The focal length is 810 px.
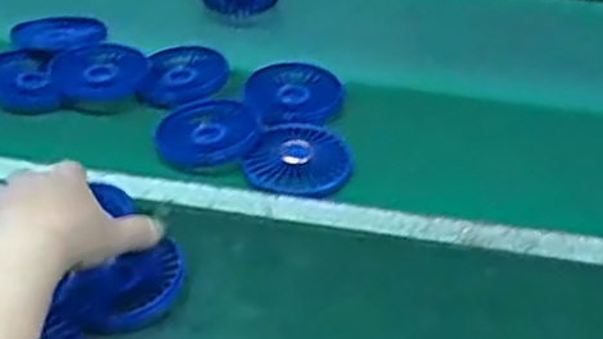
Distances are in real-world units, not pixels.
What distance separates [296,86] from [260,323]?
0.891 ft

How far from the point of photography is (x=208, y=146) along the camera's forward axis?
655 mm

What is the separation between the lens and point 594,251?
1.901ft

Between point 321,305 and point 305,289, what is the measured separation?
0.051ft

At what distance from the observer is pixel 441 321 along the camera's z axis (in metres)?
0.521

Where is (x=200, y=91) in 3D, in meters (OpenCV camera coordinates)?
(-0.088, -0.067, 0.717)

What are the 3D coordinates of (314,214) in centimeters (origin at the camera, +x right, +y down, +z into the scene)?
(0.9, 3.3, 60.0)

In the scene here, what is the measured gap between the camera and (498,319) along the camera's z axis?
52.5 cm

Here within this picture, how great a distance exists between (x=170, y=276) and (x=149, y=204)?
0.089 m

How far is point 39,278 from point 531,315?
31.3 centimetres

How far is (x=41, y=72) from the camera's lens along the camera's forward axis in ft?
2.363

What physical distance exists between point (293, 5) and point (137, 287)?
0.430 meters

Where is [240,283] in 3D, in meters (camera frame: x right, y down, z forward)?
(-0.041, 0.075, 0.532)

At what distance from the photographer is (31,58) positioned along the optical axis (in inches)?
29.05

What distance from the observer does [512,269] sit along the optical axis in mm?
553

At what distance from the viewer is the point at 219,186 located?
622 millimetres

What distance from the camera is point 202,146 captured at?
2.151 feet
